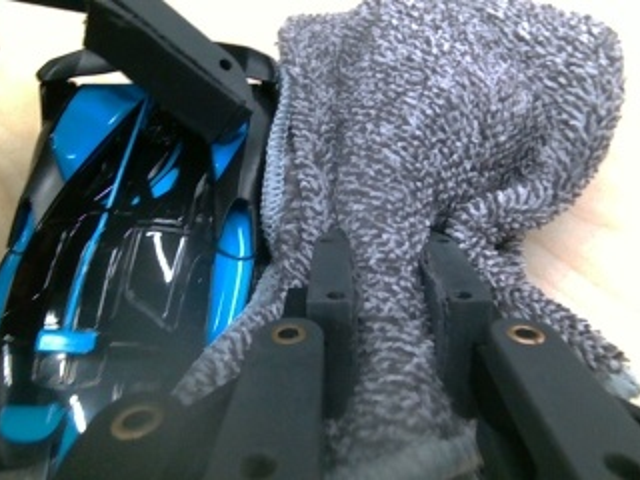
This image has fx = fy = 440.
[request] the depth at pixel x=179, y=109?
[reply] 4.3 in
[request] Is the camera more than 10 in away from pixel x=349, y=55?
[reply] No
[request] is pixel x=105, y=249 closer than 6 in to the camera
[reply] Yes
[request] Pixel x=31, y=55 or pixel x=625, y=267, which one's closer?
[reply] Pixel x=625, y=267
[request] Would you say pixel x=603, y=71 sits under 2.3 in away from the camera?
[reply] No
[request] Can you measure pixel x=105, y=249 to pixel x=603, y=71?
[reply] 4.4 in
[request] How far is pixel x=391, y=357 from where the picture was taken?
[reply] 2.6 in
